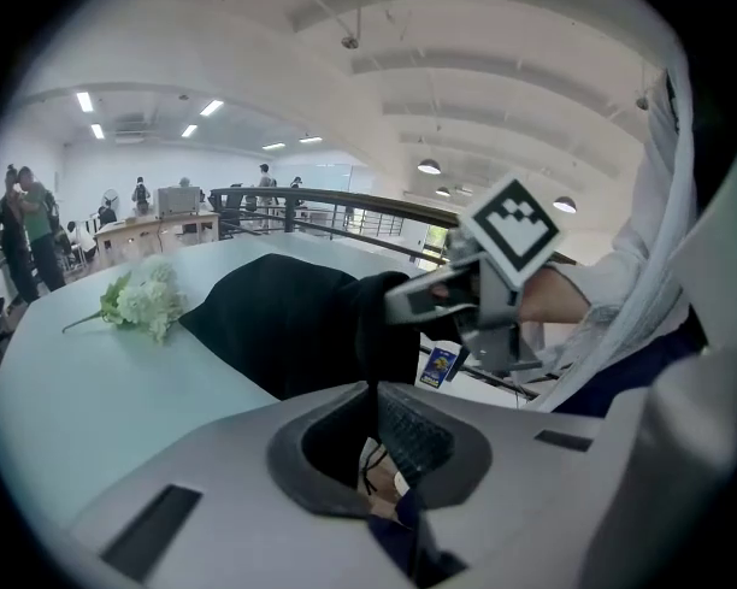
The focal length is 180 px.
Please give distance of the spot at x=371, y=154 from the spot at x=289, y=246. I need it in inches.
About 180.3 inches
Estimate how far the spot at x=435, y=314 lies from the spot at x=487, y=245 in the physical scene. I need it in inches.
About 2.7 inches
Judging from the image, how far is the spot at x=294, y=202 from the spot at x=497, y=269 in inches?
About 55.3 inches
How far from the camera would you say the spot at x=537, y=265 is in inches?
About 3.8 inches
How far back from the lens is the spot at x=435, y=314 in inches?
About 5.8 inches
